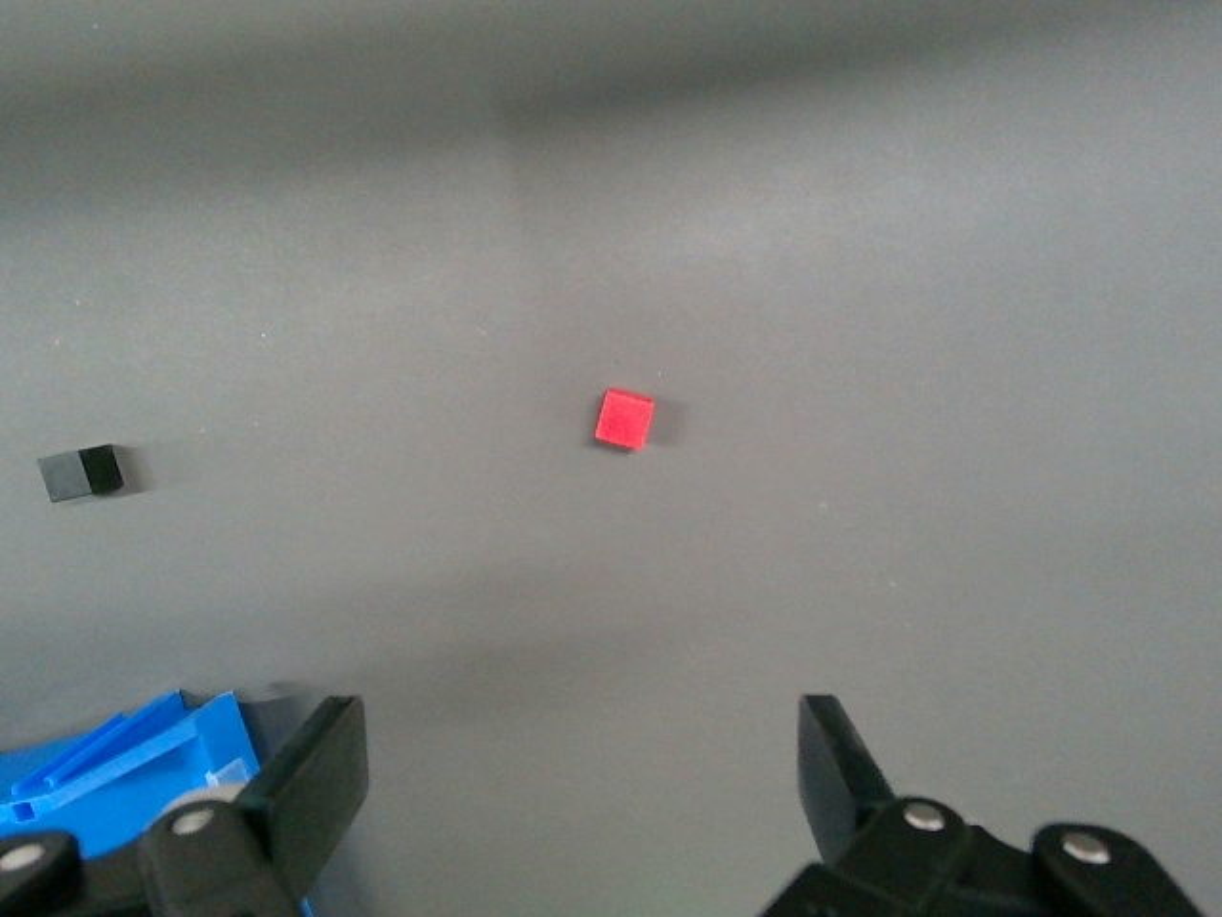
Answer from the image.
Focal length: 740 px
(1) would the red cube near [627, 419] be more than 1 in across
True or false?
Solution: True.
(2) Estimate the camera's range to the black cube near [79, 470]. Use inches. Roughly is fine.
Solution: It's roughly 23 in from the lens.
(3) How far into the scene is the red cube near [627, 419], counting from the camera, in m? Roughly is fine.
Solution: The camera is 0.55 m from the red cube near [627, 419].
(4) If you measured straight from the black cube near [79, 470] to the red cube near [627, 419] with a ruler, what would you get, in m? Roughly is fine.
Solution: Straight line: 0.44 m.
